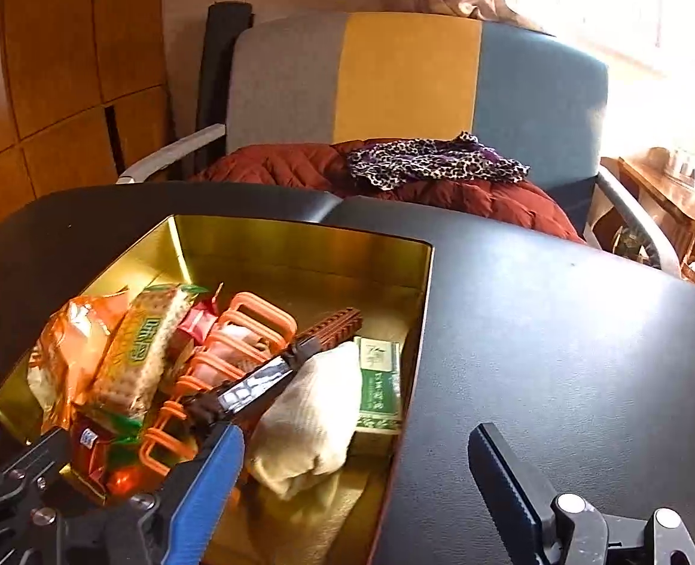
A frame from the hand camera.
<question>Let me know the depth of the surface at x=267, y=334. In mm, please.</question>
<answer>Approximately 227 mm.</answer>
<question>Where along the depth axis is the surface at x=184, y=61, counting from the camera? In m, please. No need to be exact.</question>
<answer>It's about 1.25 m away.</answer>
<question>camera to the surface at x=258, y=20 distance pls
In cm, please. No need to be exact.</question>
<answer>The surface at x=258, y=20 sits about 103 cm away.</answer>
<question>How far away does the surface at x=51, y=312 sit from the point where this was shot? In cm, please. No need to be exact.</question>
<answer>Roughly 33 cm from the viewpoint.</answer>
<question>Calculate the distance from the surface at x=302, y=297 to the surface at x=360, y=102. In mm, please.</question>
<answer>Looks like 802 mm.</answer>
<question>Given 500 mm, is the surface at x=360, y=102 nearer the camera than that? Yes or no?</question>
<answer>no</answer>
